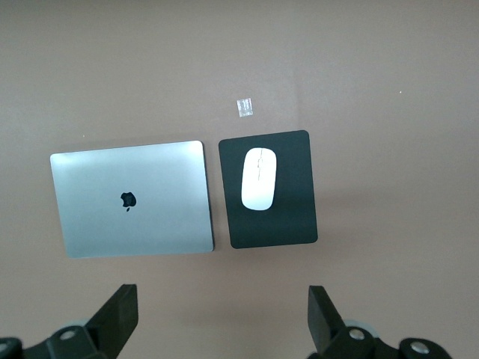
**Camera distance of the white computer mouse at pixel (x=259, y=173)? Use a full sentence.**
The white computer mouse at pixel (x=259, y=173) lies at roughly 20.0 inches from the camera.

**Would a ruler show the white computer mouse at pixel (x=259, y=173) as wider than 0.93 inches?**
yes

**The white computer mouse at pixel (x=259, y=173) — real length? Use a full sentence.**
In real life, the white computer mouse at pixel (x=259, y=173) is about 4.3 inches long.

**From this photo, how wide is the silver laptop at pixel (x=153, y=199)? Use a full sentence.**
The width of the silver laptop at pixel (x=153, y=199) is 8.2 inches.

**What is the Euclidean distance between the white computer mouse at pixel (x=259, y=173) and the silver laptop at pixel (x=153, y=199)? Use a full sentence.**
The Euclidean distance from the white computer mouse at pixel (x=259, y=173) to the silver laptop at pixel (x=153, y=199) measures 8.1 inches.

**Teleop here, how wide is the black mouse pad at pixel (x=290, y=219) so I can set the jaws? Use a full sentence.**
The black mouse pad at pixel (x=290, y=219) is approximately 6.3 inches in width.

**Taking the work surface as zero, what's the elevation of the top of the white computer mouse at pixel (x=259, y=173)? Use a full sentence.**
Measured up from the work surface, the highest point of the white computer mouse at pixel (x=259, y=173) is at 0.9 inches.

